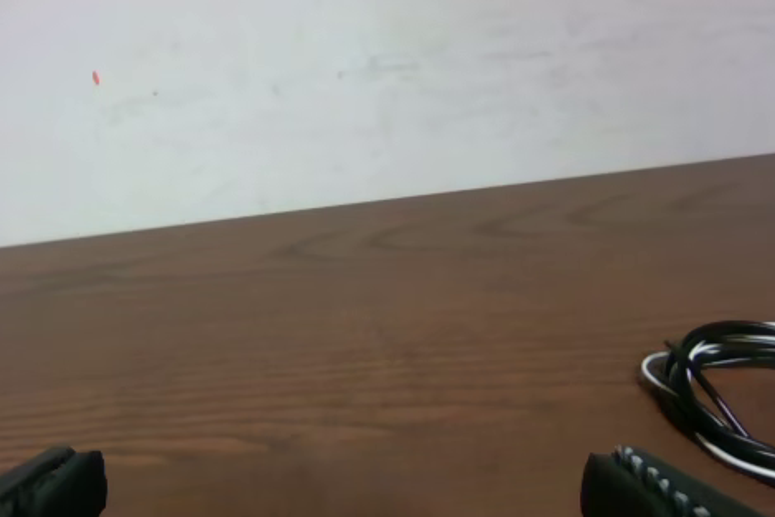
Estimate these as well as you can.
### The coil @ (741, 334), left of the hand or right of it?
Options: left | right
right

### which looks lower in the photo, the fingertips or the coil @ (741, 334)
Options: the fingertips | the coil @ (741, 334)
the fingertips

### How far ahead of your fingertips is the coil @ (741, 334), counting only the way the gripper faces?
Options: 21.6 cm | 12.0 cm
21.6 cm

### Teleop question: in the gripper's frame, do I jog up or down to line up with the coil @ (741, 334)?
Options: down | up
down

